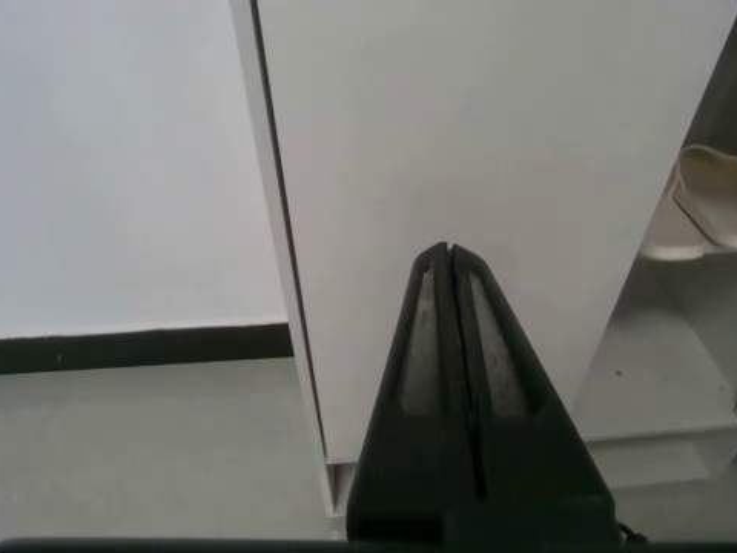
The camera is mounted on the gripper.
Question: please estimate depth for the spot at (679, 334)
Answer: Approx. 67.5 cm.

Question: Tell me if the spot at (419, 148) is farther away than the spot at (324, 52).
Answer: Yes.

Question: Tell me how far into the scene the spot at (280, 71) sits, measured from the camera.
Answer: Approx. 25.6 cm.

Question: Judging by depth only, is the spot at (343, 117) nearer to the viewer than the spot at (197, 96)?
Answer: Yes.

